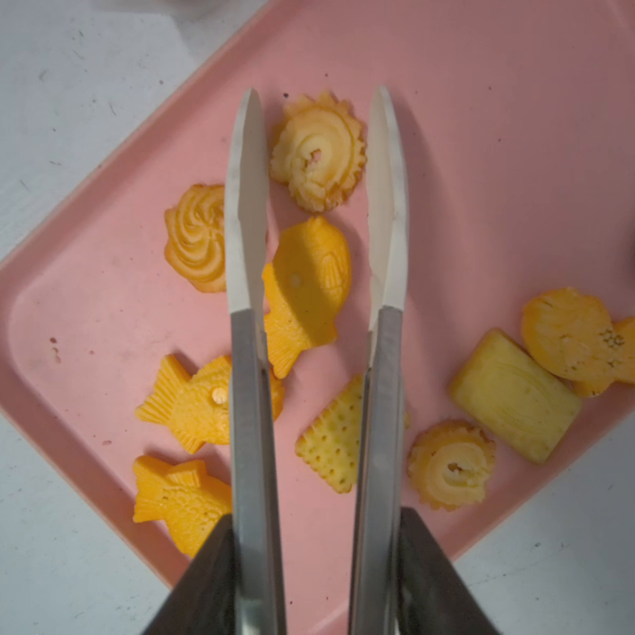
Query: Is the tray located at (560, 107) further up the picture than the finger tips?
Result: yes
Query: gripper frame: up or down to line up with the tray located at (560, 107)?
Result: up
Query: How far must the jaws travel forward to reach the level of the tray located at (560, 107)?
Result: approximately 13.0 cm
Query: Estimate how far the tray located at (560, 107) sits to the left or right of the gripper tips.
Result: right by 12.1 cm
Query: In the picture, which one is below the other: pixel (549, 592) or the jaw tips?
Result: pixel (549, 592)
